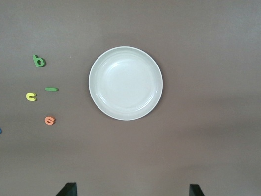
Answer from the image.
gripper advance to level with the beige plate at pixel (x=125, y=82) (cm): 39
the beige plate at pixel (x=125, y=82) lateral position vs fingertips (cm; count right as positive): -5
